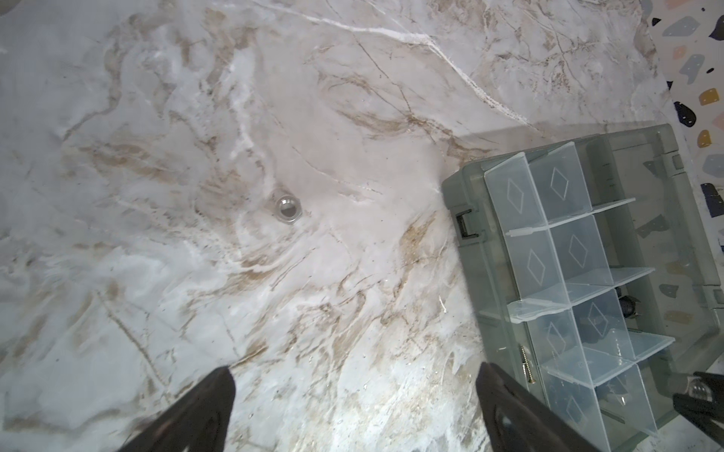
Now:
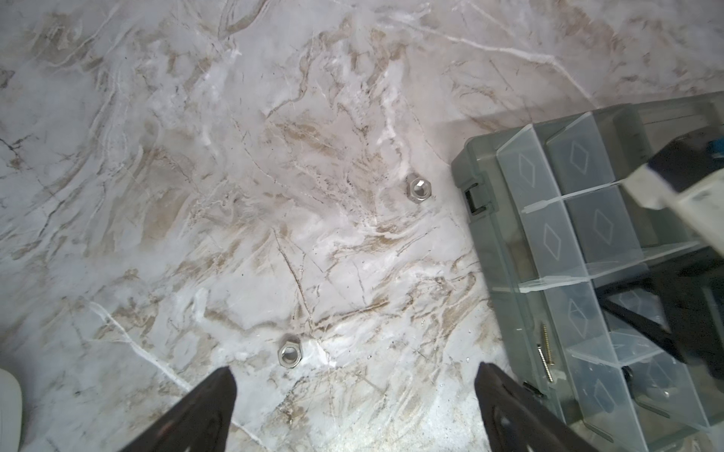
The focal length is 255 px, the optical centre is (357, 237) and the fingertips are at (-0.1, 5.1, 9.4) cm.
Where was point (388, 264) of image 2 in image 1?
[261, 303]
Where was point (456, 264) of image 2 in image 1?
[342, 285]
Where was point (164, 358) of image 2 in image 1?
out of view
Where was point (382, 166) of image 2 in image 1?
[241, 185]
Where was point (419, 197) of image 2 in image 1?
[289, 216]
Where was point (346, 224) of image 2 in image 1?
[201, 265]
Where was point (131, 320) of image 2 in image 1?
out of view
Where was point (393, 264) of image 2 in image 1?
[268, 302]
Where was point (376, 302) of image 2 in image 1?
[251, 351]
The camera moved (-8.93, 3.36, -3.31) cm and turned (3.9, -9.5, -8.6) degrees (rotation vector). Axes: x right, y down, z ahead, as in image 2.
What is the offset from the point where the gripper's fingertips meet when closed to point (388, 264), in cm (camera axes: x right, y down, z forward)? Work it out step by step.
Match in image 1: (261, 303)
Lens distortion: small
With the camera's turn undone = (261, 303) rotated by (-3.9, 9.5, 8.6) degrees = (296, 306)
Disparity in x = 296 − 388 = -92 px
Pixels from centre = 296 − 357 = -61 px
Depth = (focal length × move right − pixels from centre × move ahead) / disparity = (255 × (-8.93) − (-61) × (-3.31)) / (-92) = (-2277.15 − 201.91) / (-92) = -2479.06 / (-92) = 26.9 cm
Right of the camera ≈ 3.3 cm
Down from the camera ≈ 2.7 cm
From the fingertips = (right, down, depth) − fingertips = (3.3, 2.7, 26.9) − (-0.1, 5.1, 9.4) = (3.4, -2.4, 17.5) cm
Between the fingers? no
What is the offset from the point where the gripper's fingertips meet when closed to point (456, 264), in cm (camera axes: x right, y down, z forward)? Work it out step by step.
Match in image 1: (342, 285)
Lens distortion: small
With the camera's turn undone = (342, 285) rotated by (-3.9, 9.5, 8.6) degrees = (376, 304)
Disparity in x = 376 − 456 = -80 px
Pixels from centre = 376 − 357 = 19 px
Depth = (focal length × move right − pixels from centre × move ahead) / disparity = (255 × (-8.93) − 19 × (-3.31)) / (-80) = (-2277.15 − (-62.89)) / (-80) = -2214.26 / (-80) = 27.7 cm
Right of the camera ≈ 10.8 cm
Down from the camera ≈ 2.7 cm
From the fingertips = (right, down, depth) − fingertips = (10.8, 2.7, 27.7) − (-0.1, 5.1, 9.4) = (10.9, -2.4, 18.3) cm
Between the fingers? no
